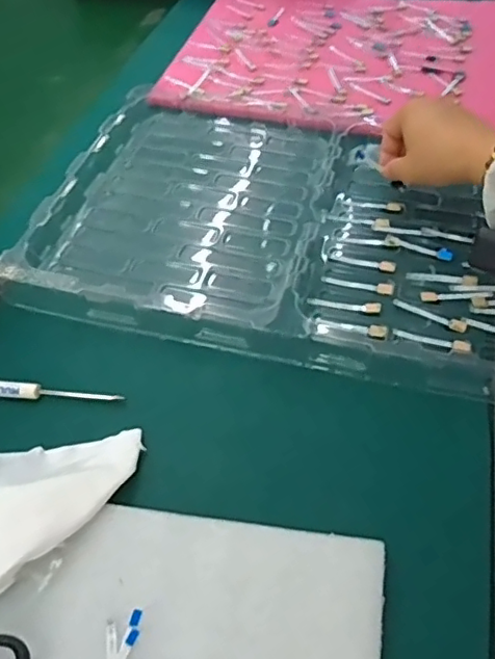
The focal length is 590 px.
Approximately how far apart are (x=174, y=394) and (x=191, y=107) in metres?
0.36

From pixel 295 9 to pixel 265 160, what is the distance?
344mm

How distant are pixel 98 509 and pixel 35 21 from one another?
79.7 centimetres

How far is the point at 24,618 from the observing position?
337 mm

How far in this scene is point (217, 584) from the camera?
0.34 metres

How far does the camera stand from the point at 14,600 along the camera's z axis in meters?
0.34

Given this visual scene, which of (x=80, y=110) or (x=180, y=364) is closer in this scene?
(x=180, y=364)

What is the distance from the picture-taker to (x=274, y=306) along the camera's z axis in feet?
1.49

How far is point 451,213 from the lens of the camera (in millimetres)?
539

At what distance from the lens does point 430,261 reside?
50.3 cm

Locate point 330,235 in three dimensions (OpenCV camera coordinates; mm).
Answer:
(73, -83, 516)

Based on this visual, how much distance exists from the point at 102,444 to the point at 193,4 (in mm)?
713

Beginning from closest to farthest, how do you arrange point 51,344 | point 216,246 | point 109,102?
1. point 51,344
2. point 216,246
3. point 109,102

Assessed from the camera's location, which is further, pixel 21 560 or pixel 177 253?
pixel 177 253

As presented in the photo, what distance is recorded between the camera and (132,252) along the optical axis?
531mm

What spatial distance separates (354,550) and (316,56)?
59.7 cm

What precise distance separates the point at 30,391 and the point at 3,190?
296 mm

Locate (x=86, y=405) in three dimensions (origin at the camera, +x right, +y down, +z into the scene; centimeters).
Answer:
(-11.4, 5.4, 43.5)

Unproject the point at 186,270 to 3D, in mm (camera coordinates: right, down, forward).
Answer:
(-50, -50, 498)

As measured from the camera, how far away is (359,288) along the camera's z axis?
48.8 cm

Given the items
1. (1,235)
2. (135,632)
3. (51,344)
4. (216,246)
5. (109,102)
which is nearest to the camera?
(135,632)

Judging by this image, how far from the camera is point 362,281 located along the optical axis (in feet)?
1.62

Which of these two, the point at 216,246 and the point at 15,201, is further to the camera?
the point at 15,201
